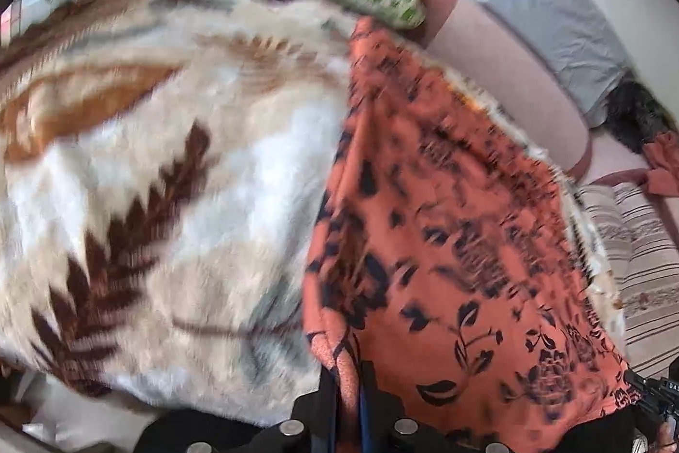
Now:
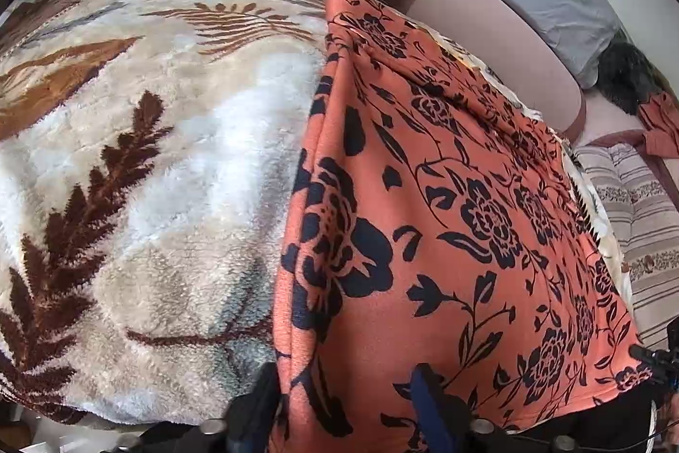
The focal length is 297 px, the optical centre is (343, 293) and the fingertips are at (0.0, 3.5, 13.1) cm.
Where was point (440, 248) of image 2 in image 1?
[431, 279]
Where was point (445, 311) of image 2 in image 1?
[433, 330]
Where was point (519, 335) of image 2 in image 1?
[511, 354]
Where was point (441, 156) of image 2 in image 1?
[440, 199]
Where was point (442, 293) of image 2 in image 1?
[431, 316]
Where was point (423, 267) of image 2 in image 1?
[416, 293]
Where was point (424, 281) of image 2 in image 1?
[417, 304]
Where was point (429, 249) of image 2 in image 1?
[423, 279]
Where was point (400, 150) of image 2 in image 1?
[405, 193]
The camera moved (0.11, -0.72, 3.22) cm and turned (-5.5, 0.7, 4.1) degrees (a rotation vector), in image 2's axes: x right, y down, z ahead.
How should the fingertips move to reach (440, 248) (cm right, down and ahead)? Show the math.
In image 1: (431, 279)
Lens distortion: too large to triangulate
Estimated depth ≈ 15.0 cm
Right of the camera ≈ 5.1 cm
Down from the camera ≈ -2.4 cm
Offset = (right, down, depth) − fingertips = (5.1, -2.4, 15.0) − (0.0, 3.5, 13.1) = (5.1, -5.9, 1.9) cm
Between the fingers? no
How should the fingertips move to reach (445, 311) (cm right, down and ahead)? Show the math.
In image 1: (433, 330)
Lens distortion: small
Without the rotation = (433, 330) rotated by (5.5, -0.7, -4.1) degrees = (430, 295)
Shift in y = 295 − 311 = -16 px
Pixels from centre = 295 − 293 = 2 px
Depth = (focal length × move down − pixels from centre × move ahead) ÷ shift = (297 × (-0.72) − 2 × 3.22) ÷ (-16) = (-213.84 − 6.44) ÷ (-16) = -220.28 ÷ (-16) = 13.8 cm
Right of the camera ≈ 4.9 cm
Down from the camera ≈ 0.9 cm
Offset = (right, down, depth) − fingertips = (4.9, 0.9, 13.8) − (0.0, 3.5, 13.1) = (4.9, -2.6, 0.7) cm
Between the fingers? no
